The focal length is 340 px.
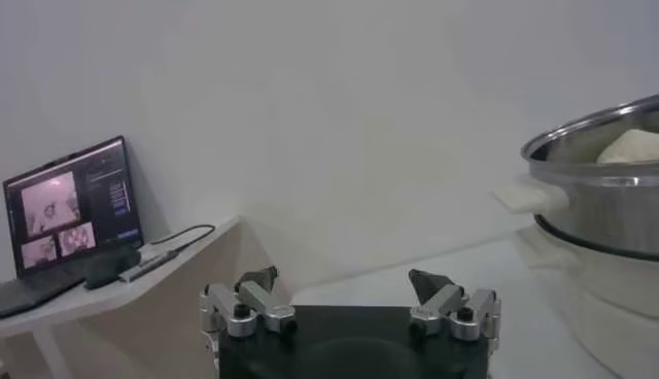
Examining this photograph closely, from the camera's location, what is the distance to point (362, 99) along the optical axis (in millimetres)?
644

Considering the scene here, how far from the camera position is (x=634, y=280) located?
10.16 inches

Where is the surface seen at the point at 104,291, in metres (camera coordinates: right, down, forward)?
(-0.304, 0.135, 0.449)

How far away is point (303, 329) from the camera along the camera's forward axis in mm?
151

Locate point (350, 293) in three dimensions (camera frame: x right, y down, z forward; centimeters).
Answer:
(3.8, 19.7, 65.6)

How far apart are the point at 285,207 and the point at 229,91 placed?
0.262m

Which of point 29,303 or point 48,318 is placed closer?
point 48,318

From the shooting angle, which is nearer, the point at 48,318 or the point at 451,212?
the point at 48,318

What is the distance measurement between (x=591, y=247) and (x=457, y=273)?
12.90 inches

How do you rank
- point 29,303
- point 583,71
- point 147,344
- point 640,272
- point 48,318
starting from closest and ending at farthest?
point 640,272 → point 48,318 → point 29,303 → point 583,71 → point 147,344

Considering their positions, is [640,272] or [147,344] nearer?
[640,272]

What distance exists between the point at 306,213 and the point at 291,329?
55.9 cm

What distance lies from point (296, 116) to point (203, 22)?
260 mm

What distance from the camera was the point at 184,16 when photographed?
0.664m

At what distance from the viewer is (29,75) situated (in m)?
0.750

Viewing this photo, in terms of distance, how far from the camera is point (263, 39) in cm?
65.0

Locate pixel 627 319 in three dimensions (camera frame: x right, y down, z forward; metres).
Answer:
(0.250, 0.108, 0.282)

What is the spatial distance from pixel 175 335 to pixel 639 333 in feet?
2.888

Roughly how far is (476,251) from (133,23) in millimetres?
819

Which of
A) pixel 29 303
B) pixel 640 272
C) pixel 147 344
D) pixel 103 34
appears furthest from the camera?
pixel 147 344

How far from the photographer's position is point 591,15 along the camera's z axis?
1.811ft

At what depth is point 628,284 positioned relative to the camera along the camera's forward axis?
265 mm

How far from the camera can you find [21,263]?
77.6cm
